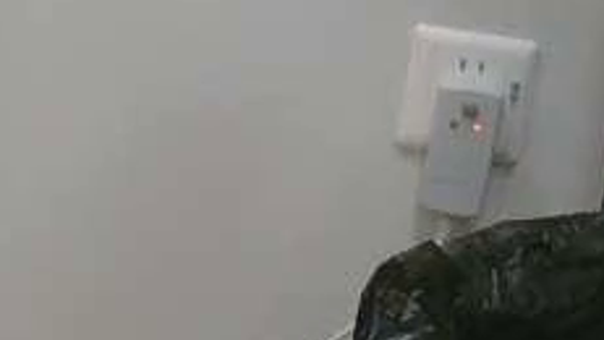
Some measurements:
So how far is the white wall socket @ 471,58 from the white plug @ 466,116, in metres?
0.047

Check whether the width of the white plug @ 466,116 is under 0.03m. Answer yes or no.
No

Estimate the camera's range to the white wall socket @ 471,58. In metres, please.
0.698

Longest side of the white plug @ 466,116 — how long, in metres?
0.084

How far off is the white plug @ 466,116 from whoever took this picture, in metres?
0.677

